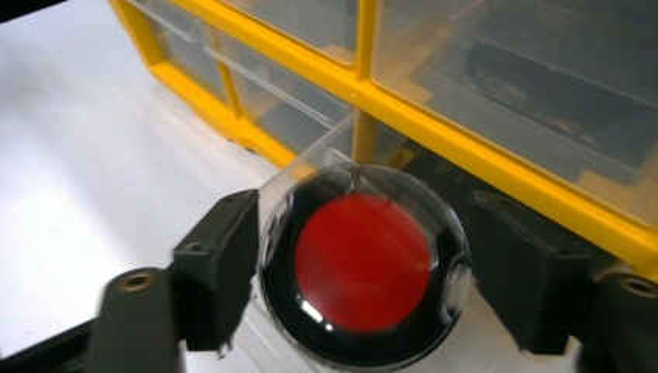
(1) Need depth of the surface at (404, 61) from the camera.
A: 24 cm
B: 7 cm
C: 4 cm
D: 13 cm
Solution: D
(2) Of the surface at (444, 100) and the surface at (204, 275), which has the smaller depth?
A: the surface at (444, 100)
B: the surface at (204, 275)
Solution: B
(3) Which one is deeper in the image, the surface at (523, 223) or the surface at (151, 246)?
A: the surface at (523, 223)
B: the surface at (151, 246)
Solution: B
